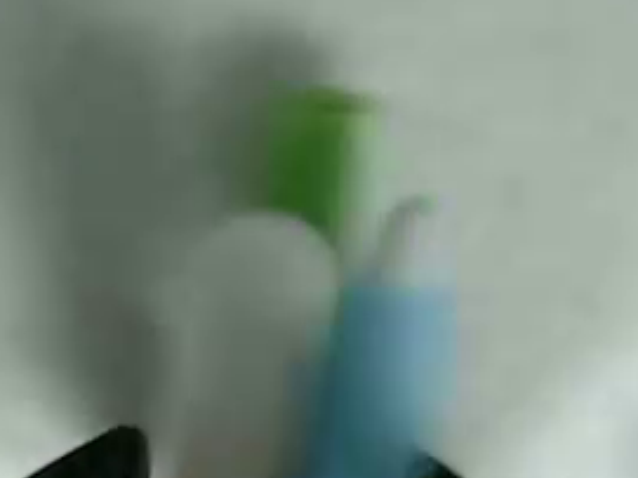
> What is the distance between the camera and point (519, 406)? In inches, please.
5.9
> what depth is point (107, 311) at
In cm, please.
13.9
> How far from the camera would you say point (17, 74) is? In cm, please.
12.6
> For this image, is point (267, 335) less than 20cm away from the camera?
Yep.
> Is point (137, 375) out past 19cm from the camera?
Nope.
